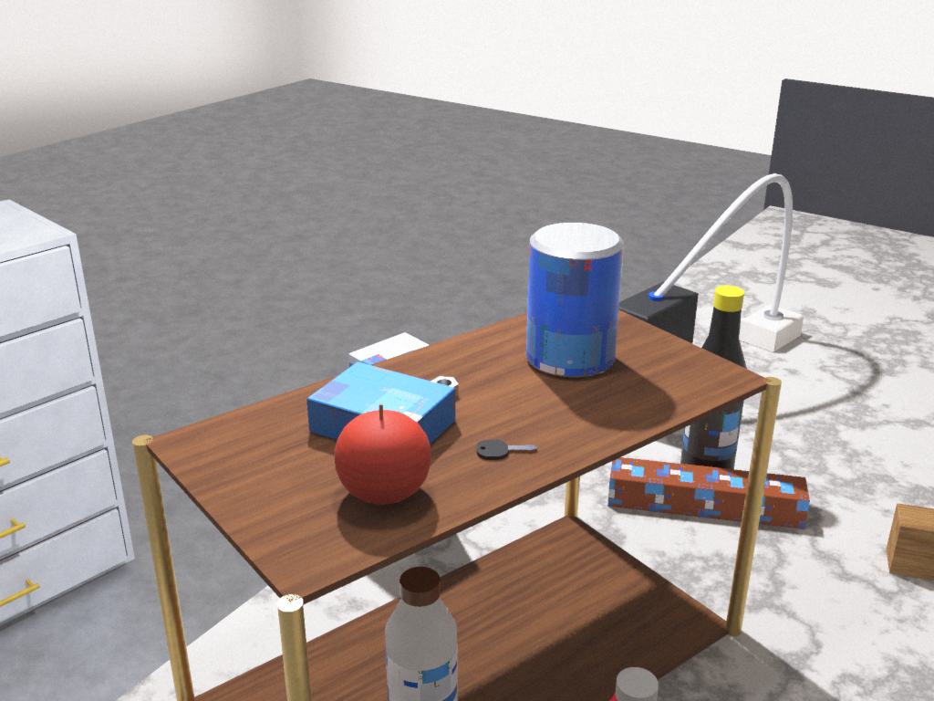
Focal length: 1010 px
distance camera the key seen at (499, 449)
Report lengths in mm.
721

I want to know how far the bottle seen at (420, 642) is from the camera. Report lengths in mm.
749

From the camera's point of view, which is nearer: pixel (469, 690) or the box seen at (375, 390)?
box seen at (375, 390)

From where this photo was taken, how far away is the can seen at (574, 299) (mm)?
784

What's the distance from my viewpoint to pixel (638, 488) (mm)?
1093

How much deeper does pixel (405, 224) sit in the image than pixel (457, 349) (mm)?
3380

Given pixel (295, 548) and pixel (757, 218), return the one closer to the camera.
pixel (295, 548)

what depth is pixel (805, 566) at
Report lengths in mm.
1021

